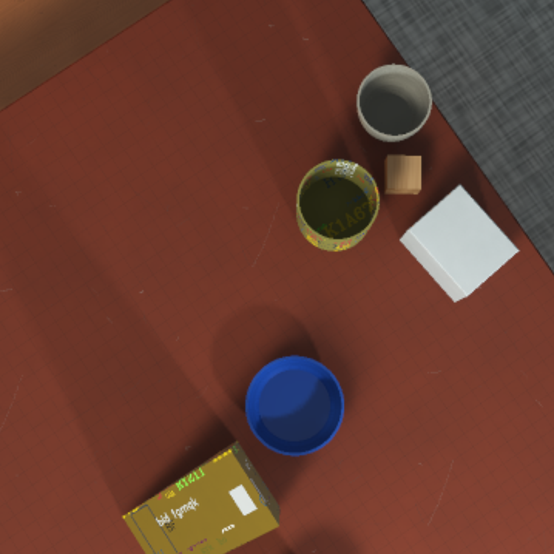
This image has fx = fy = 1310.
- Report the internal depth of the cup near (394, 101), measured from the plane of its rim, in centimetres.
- 6 cm
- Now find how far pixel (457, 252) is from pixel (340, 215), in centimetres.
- 12 cm
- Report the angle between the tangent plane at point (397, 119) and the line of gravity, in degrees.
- 90 degrees
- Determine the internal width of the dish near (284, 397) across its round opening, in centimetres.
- 8 cm
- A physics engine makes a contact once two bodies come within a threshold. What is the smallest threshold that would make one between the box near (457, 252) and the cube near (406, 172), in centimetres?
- 2 cm
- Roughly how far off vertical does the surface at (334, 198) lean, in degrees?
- 90 degrees
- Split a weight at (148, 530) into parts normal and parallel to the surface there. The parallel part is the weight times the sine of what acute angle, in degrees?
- 52 degrees
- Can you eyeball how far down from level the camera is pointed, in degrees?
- 85 degrees
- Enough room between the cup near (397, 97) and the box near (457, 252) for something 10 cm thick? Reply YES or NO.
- NO
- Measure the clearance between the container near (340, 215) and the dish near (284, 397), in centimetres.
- 9 cm
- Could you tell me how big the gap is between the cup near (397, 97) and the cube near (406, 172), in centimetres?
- 1 cm
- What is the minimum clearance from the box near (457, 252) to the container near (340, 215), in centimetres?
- 3 cm
